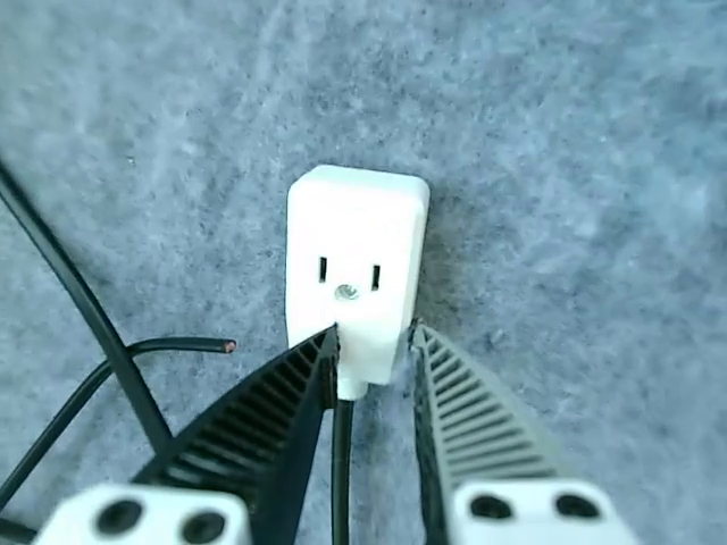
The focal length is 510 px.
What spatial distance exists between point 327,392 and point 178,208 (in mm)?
62

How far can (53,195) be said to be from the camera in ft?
0.454

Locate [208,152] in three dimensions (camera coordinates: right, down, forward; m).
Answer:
(-0.038, -0.030, 0.128)

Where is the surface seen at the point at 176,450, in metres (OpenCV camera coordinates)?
(-0.031, 0.030, 0.086)

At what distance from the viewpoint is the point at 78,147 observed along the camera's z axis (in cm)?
13.3

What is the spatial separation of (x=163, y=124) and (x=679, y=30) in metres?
0.118

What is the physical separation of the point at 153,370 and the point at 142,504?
0.276 feet

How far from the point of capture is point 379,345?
124 millimetres

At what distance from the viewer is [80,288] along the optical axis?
0.140 m

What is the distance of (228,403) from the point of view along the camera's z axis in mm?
97

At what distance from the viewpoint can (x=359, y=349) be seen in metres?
0.126

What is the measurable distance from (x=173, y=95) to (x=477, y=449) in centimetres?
10.5

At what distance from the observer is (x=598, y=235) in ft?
0.398

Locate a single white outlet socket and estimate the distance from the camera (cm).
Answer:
[354, 256], 11.6 cm

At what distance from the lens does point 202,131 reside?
127 millimetres

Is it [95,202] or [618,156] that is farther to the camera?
[95,202]

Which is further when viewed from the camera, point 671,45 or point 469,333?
point 469,333

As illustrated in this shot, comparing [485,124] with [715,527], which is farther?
[715,527]
